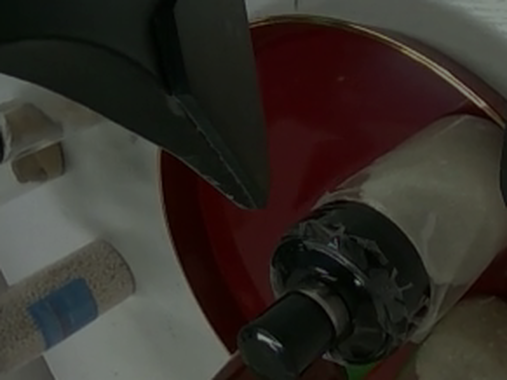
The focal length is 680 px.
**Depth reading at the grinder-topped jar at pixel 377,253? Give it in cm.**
21.9 centimeters

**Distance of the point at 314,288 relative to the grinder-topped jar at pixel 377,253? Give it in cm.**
2.4 centimeters

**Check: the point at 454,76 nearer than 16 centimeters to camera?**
no

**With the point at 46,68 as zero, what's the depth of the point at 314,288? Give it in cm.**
14.4 centimeters

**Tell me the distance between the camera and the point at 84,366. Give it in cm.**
79.7 centimeters

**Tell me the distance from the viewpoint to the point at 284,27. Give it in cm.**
33.3 centimeters

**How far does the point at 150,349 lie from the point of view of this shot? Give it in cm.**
64.5 centimeters

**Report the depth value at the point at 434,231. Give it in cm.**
23.6 centimeters

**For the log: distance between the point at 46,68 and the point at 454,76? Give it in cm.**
21.8 centimeters

